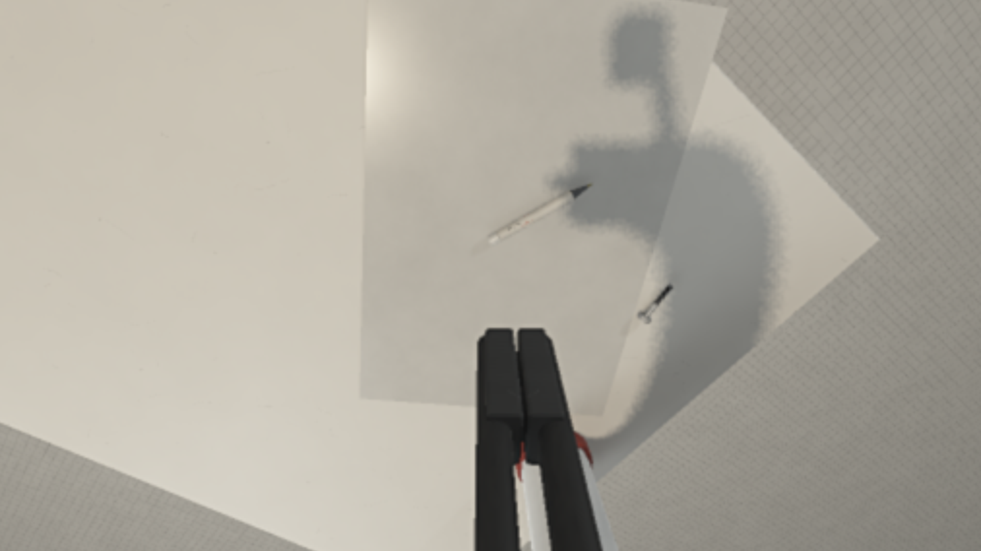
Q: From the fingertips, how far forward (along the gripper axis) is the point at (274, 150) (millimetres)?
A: 293 millimetres
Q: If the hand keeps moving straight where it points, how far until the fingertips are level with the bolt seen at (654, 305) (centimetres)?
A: 29.3 centimetres
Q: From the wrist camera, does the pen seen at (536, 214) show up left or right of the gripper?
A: Right
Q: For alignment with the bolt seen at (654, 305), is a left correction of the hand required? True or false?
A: False
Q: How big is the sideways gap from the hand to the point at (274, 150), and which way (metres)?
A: 0.184 metres left
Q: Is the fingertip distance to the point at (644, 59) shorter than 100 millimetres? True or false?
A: False
